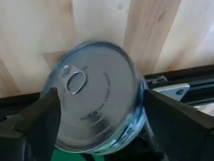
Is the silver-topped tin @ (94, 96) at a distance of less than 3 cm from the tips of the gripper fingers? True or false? True.
